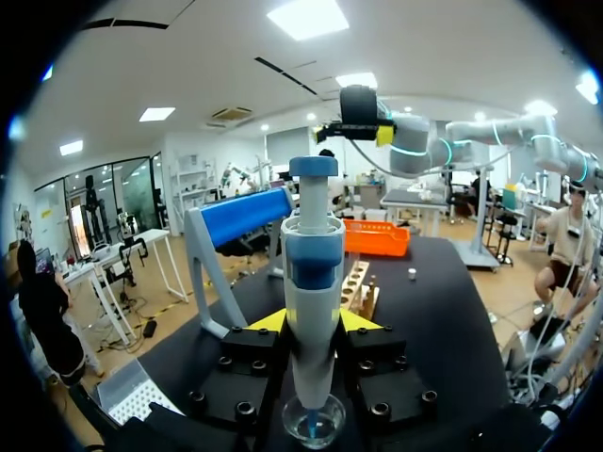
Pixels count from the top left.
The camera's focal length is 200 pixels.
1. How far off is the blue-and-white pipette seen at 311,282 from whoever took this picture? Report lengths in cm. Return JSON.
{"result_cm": 8.5}
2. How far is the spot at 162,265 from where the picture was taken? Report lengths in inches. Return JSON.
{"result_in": 100.4}
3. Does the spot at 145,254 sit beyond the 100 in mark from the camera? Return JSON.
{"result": false}
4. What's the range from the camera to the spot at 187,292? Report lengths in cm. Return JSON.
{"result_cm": 186.8}
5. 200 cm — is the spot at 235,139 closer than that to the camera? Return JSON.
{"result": false}
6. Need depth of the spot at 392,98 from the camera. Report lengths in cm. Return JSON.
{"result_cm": 298.3}
